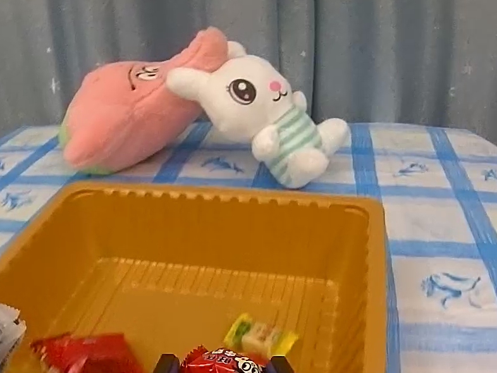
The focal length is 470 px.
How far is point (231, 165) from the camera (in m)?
0.571
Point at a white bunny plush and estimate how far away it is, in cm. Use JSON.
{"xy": [250, 103], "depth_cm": 45.6}
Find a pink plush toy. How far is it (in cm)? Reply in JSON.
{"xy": [123, 114], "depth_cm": 50.3}
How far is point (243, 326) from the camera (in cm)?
33.1
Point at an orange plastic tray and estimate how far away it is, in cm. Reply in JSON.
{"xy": [162, 265], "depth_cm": 40.4}
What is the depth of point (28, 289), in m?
0.339
